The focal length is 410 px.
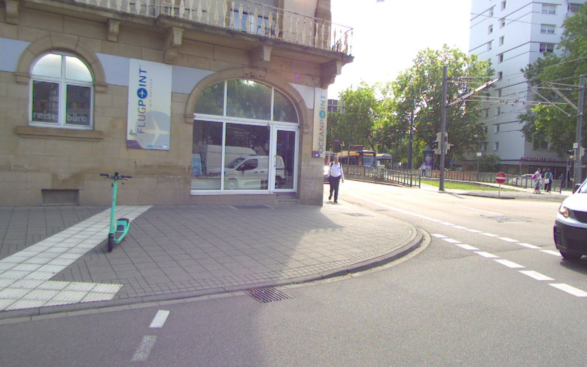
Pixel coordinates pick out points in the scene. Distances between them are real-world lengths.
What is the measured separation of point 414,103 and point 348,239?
67.5 meters

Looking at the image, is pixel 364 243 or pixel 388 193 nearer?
pixel 364 243

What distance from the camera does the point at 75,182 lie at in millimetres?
9842

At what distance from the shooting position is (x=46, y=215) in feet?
27.0

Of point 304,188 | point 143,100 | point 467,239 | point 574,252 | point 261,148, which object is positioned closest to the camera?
point 574,252

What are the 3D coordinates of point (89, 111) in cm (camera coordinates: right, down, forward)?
(-509, -173, 1007)

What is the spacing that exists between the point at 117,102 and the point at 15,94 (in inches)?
85.4

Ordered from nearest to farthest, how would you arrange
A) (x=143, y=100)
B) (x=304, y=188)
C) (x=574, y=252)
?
1. (x=574, y=252)
2. (x=143, y=100)
3. (x=304, y=188)

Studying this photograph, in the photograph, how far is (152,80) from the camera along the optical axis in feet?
34.9

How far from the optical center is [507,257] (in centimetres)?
717

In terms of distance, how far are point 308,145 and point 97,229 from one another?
25.0 feet

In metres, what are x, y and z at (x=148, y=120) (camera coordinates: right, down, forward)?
(-3.82, -1.59, 10.67)

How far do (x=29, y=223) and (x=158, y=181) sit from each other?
3804 millimetres

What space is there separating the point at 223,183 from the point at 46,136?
4846mm

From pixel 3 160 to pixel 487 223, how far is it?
12469 millimetres

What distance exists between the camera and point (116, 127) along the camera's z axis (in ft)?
33.6

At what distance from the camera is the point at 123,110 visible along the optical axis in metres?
10.3

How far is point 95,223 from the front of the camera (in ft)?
25.8

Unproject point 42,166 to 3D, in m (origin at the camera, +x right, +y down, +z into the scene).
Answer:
(-5.89, -0.38, 9.45)

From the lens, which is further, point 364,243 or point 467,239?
point 467,239

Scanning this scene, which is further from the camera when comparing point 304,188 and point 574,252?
point 304,188

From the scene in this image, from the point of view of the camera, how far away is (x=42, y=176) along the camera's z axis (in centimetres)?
944

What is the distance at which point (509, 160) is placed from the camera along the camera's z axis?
61660mm
